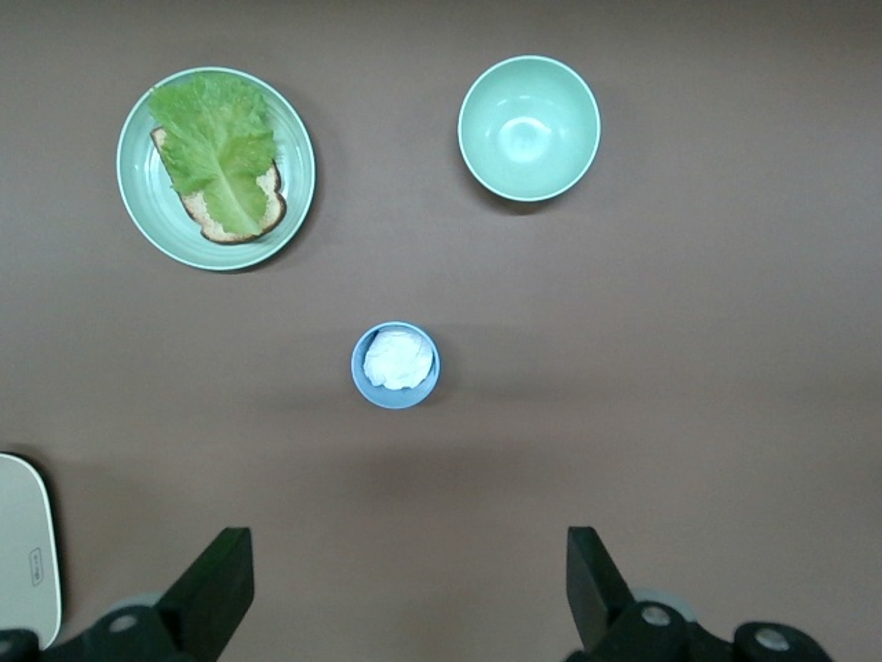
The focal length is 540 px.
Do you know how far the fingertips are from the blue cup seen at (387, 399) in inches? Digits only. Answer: 15.5
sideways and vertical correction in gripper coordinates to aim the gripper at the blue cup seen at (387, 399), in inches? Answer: left: 2.0, down: 1.4
